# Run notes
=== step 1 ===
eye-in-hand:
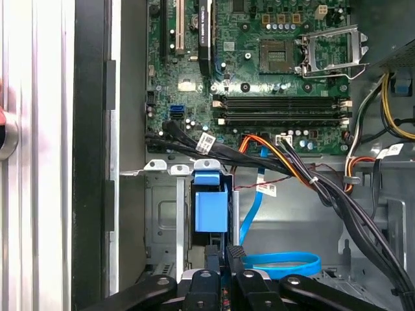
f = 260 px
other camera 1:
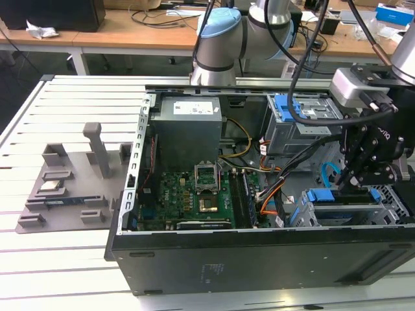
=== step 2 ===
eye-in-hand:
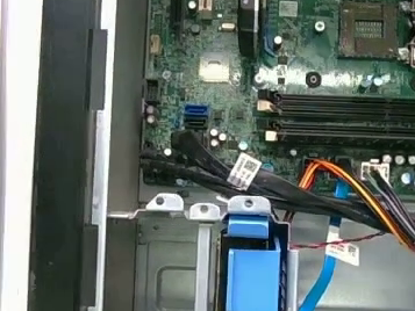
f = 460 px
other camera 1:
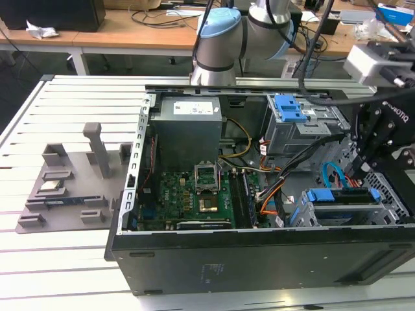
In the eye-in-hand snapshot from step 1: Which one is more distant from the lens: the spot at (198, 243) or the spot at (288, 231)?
the spot at (288, 231)
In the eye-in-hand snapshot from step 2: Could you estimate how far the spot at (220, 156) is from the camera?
approx. 32.9 centimeters
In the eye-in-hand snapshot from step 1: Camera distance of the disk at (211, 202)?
approx. 16.9 centimeters
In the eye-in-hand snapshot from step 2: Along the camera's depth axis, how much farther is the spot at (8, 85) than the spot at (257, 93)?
approx. 5.8 centimeters
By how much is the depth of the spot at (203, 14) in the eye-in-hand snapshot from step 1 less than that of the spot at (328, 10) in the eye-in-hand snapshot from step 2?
9.2 centimeters
